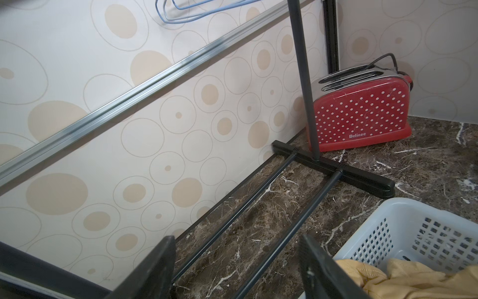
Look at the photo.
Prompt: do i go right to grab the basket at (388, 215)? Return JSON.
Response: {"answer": true}

